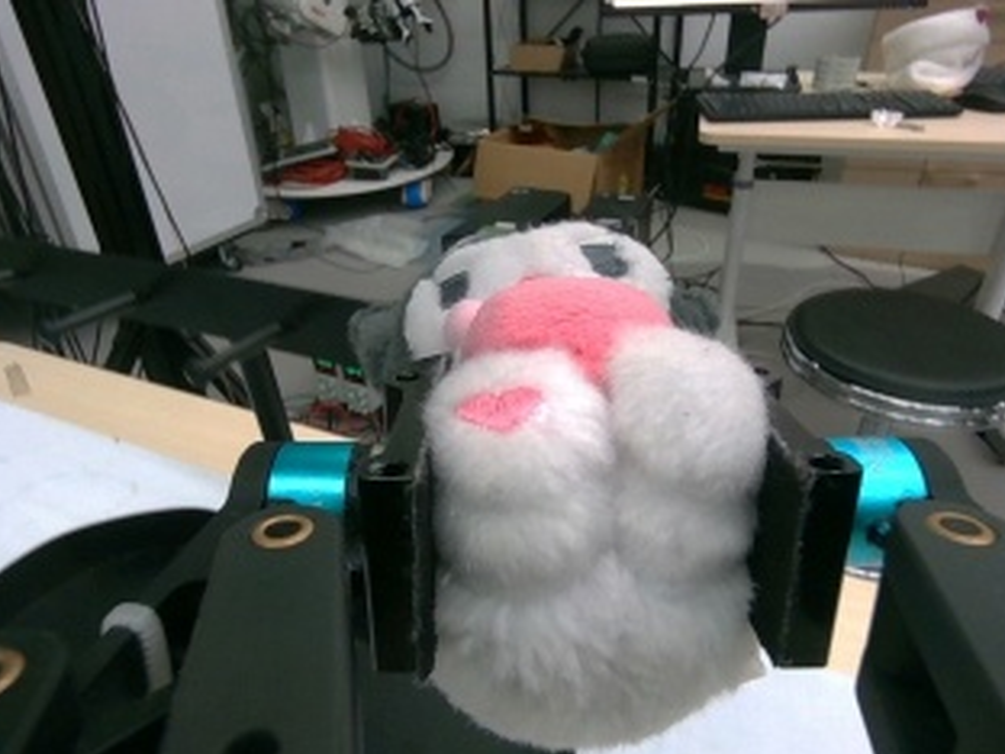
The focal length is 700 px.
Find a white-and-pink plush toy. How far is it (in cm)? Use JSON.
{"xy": [591, 468], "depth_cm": 7.9}
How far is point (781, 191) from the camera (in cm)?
159.9
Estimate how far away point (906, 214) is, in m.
1.559
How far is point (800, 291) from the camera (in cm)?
210.7
